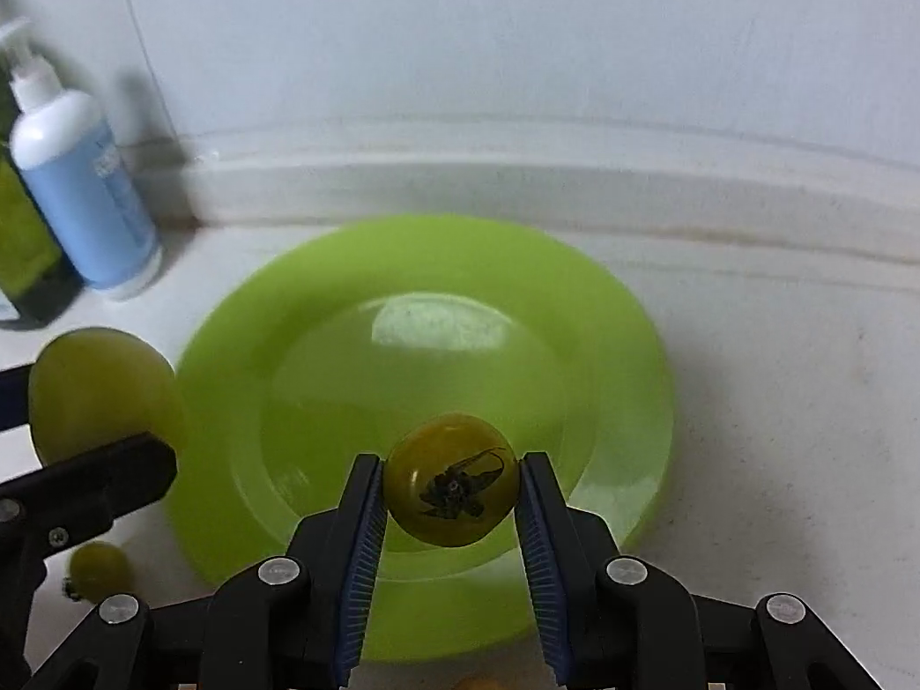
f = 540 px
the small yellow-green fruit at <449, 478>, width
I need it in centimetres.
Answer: ~2.8cm
